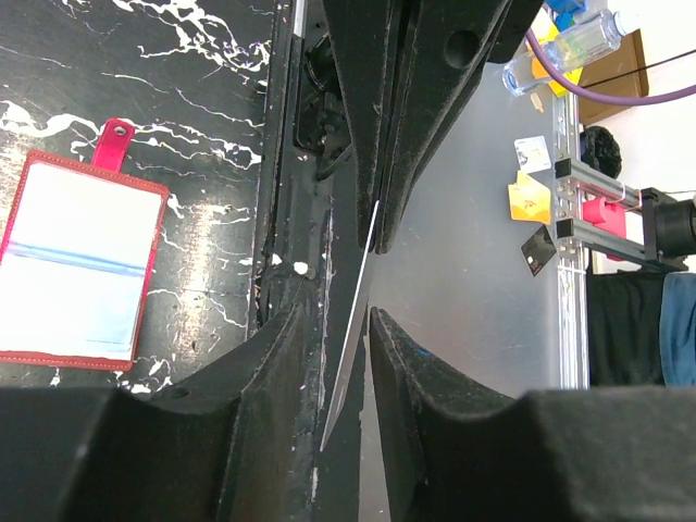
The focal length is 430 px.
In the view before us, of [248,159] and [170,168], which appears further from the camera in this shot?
[248,159]

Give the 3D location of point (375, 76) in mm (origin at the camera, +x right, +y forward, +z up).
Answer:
(10, 114, 51)

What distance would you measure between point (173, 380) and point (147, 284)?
0.278 feet

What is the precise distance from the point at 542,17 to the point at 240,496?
0.870 meters

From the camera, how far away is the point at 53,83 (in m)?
0.341

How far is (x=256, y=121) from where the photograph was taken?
434mm

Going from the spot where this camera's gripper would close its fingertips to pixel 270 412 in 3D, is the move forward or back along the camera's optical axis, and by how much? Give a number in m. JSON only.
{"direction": "back", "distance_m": 0.065}

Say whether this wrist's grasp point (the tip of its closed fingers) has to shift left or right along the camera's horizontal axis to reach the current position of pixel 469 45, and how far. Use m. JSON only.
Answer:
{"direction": "right", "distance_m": 0.033}

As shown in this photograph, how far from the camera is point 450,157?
23.21 inches

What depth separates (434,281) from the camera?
1.786 feet

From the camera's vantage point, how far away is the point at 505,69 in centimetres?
68.1

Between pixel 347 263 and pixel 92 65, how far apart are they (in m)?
0.298

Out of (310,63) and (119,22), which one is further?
(310,63)

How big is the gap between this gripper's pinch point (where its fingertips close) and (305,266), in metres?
0.301

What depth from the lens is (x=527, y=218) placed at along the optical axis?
669 mm

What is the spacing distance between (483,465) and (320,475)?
42.7 centimetres

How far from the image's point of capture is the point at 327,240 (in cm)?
46.6

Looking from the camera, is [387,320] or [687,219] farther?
[687,219]

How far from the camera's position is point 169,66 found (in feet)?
1.288

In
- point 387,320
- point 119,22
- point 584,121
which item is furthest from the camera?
point 584,121

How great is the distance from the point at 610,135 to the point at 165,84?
2079 mm

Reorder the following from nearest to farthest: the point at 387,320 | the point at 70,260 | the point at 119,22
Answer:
the point at 387,320 → the point at 70,260 → the point at 119,22

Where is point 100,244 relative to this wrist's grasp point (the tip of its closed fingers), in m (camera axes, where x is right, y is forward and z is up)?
(-0.189, 0.188, 0.034)

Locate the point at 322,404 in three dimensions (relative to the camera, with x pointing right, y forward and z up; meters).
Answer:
(-0.018, 0.436, -0.143)

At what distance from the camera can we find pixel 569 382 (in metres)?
0.678

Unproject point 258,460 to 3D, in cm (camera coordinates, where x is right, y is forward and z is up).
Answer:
(-1.4, 7.3, -3.4)

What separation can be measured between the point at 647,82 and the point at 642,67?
0.074 metres
